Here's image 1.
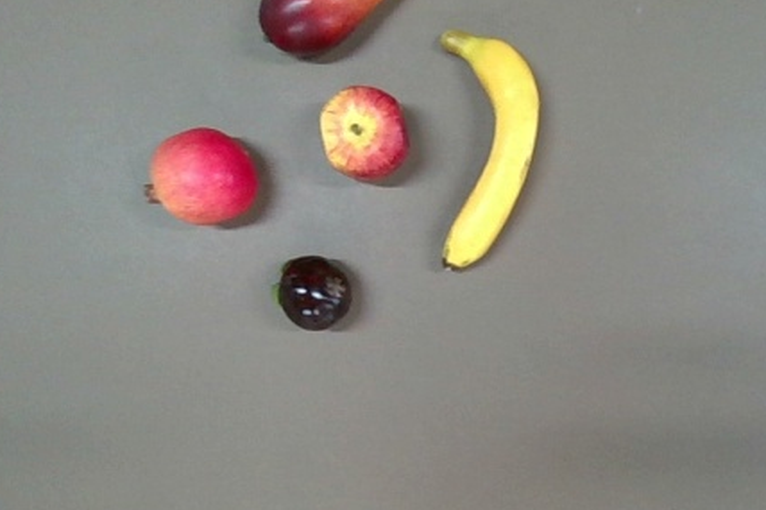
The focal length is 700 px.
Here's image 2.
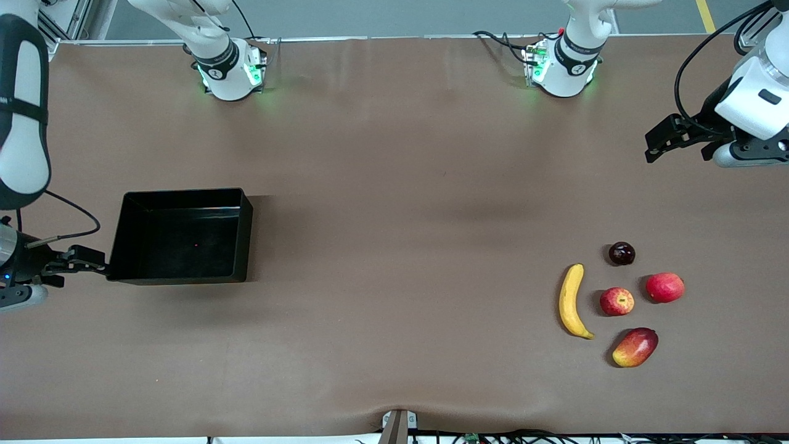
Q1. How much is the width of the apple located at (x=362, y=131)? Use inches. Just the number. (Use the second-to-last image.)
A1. 2.5

